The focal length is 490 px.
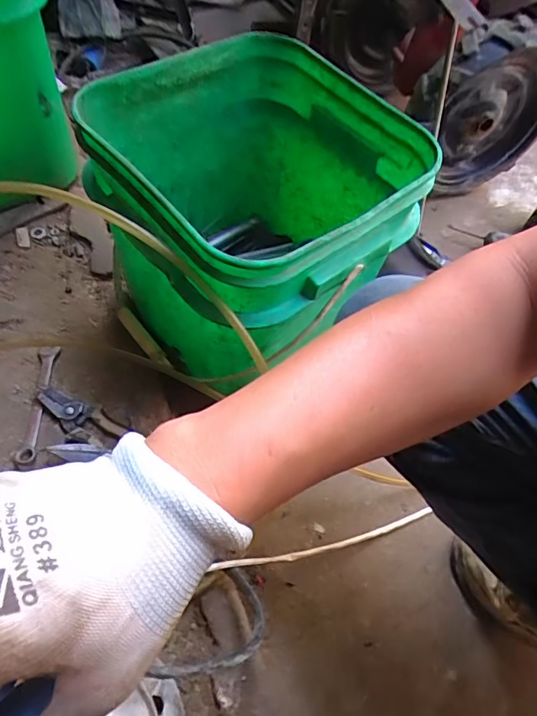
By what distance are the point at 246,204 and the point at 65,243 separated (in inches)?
11.59

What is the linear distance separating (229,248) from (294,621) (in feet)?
1.694

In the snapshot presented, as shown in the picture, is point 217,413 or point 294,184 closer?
point 217,413

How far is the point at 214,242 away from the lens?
2.400 feet

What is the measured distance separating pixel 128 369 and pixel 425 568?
1.515ft

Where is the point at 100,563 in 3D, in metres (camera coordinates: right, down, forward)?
(-0.058, 0.071, 0.167)

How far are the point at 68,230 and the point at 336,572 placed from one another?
0.648 metres

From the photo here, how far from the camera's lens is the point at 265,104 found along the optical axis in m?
0.667

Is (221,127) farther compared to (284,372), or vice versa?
(221,127)

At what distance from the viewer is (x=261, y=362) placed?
47.2 centimetres

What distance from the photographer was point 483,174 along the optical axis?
0.963m

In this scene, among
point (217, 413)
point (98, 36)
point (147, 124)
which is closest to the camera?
point (217, 413)

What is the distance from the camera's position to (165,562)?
0.588 feet

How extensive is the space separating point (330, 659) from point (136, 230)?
521 millimetres

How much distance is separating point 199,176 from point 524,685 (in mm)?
766

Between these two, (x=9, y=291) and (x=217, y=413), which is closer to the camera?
(x=217, y=413)

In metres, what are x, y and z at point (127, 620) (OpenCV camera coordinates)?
(-0.048, 0.089, 0.166)

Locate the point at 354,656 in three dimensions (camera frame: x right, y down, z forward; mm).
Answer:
(101, 350, 570)

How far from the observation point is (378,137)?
584 millimetres

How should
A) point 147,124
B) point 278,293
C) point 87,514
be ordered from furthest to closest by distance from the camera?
point 147,124 → point 278,293 → point 87,514

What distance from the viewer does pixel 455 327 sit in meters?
0.247

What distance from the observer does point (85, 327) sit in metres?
0.691

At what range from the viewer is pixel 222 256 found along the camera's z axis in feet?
1.320
